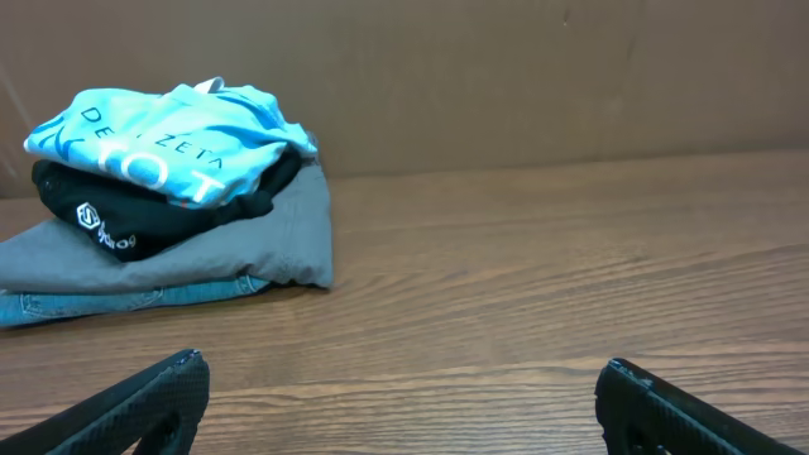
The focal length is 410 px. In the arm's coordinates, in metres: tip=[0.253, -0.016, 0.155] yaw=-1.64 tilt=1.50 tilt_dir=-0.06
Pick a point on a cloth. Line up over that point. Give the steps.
Cloth: pixel (190, 143)
Where the gripper would land: below the picture
Gap right in the picture ≈ -0.195 m
Gap up in the picture ≈ 0.288 m
Picture right, in the arm's axes = (cos(yaw), sin(yaw)) = (cos(-1.64), sin(-1.64)) = (-0.069, -0.998)
Picture up, in the arm's axes = (-sin(yaw), cos(yaw)) = (0.998, -0.069)
Move = gap right · picture right + gap up · picture up = -0.195 · (-0.069, -0.998) + 0.288 · (0.998, -0.069) = (0.301, 0.175) m
Target = tip + move = (0.253, -0.016) + (0.301, 0.175) = (0.554, 0.159) m
Distance to move = √(0.301² + 0.175²) = 0.348 m
Lined up before the move (within 0.02 m)? 0.348 ≥ 0.02, so no
